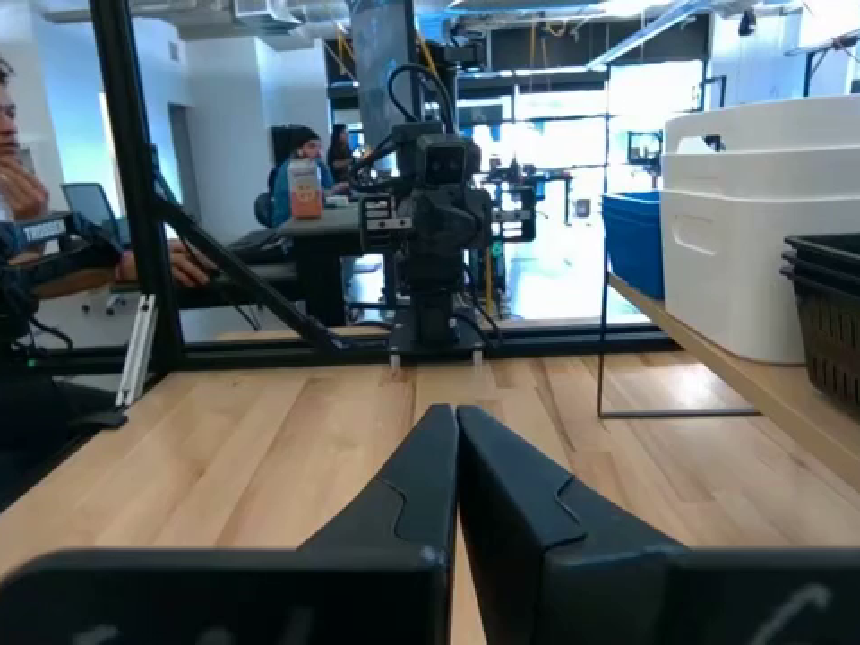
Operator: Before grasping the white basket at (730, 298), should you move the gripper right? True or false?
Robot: True
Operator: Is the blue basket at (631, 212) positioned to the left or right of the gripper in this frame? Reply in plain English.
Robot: To center on the blue basket at (631, 212), the arm must translate right.
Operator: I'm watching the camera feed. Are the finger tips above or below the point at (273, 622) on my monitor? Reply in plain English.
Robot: In the image, the finger tips are above the point at (273, 622).
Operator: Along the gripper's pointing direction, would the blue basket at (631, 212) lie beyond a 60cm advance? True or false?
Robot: False
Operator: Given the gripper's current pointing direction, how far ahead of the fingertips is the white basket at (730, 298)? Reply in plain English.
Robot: The white basket at (730, 298) lies ahead of the gripper tips, along the gripper axis, by 19.1cm.
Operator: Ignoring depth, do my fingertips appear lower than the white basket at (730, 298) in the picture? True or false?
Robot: True.
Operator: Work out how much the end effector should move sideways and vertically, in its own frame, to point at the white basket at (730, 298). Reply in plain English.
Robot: To center the white basket at (730, 298) on the tool axis, the gripper moves 15.6cm to the right and 3.6cm down.
